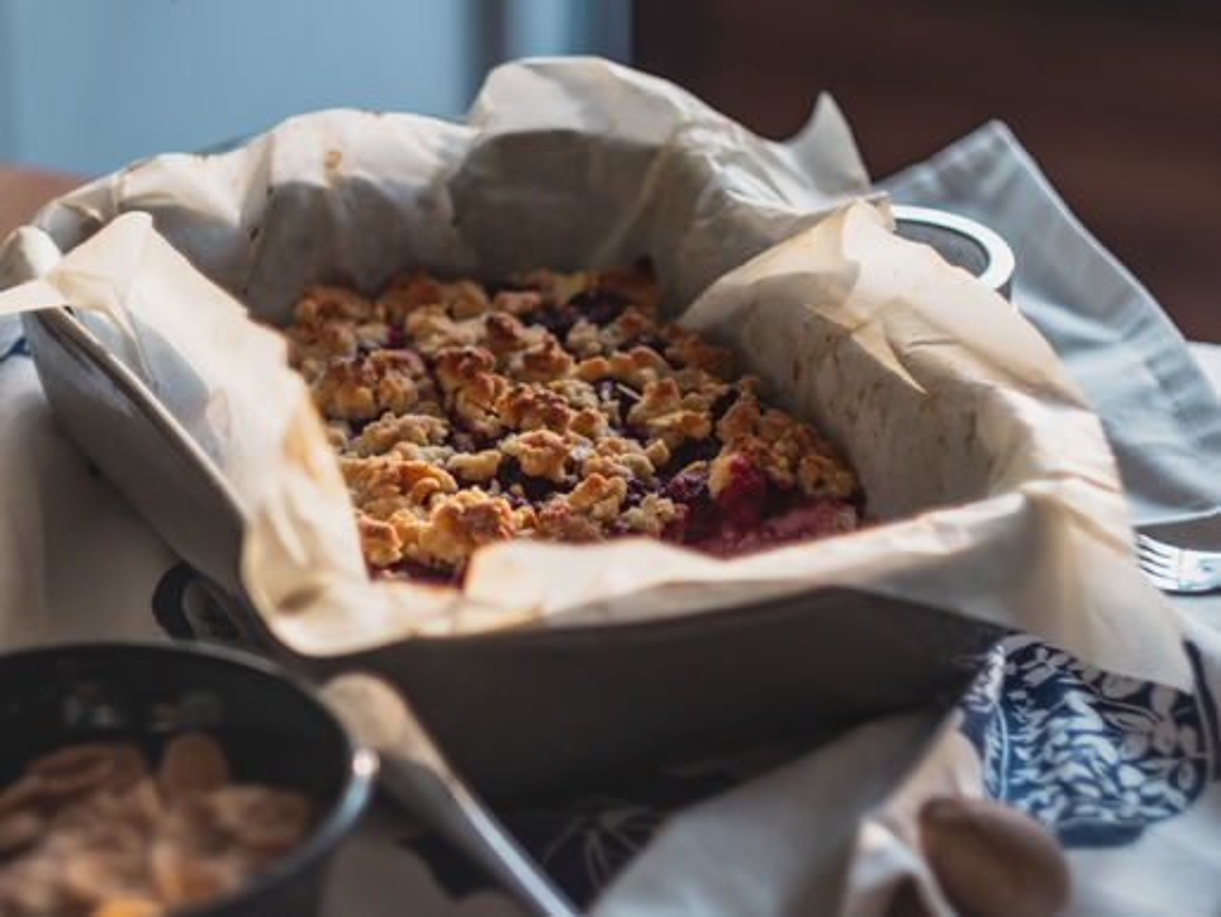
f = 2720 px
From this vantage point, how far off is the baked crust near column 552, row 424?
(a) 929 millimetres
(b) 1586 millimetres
(a)

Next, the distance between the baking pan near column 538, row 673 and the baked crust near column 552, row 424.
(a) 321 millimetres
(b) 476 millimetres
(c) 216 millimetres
(c)

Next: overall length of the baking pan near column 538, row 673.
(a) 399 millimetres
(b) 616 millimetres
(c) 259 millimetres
(c)

